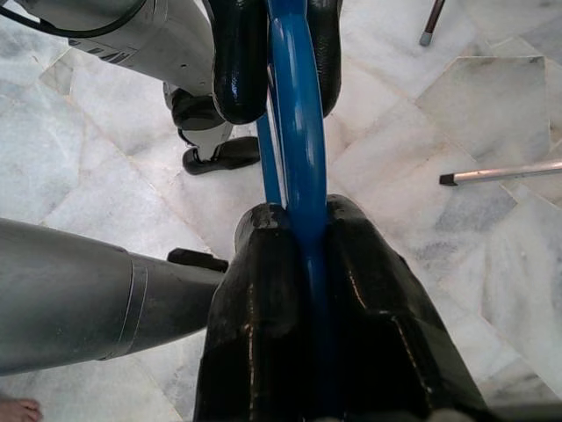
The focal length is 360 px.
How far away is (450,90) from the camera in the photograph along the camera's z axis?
85.7cm

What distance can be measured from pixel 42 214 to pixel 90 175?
0.15m

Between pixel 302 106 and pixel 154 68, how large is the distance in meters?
0.32

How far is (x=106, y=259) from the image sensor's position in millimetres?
282

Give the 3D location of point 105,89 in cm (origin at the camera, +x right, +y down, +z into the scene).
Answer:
(-45.5, -30.3, 90.1)

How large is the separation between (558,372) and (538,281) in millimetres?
187

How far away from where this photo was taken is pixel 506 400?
73.8 cm

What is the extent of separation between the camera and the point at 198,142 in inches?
22.83

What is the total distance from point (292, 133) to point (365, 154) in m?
0.79

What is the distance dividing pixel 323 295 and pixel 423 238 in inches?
31.10

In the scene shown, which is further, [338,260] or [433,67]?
[433,67]

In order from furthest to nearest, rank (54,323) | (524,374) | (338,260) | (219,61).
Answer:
(524,374) → (54,323) → (219,61) → (338,260)

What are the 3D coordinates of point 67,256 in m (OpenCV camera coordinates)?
(-0.157, 0.036, 0.255)

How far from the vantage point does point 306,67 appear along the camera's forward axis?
0.249 ft

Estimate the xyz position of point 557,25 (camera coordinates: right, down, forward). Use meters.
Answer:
(0.690, -0.454, 0.883)

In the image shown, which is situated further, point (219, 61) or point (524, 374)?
point (524, 374)

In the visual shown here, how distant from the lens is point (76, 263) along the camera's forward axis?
0.26 metres

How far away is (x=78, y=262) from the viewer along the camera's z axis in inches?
10.21

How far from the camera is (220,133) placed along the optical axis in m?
0.56

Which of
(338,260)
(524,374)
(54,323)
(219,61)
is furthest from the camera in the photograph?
(524,374)

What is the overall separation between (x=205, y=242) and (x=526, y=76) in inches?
34.44

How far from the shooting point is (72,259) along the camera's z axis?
25.7 cm

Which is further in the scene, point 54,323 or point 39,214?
point 39,214
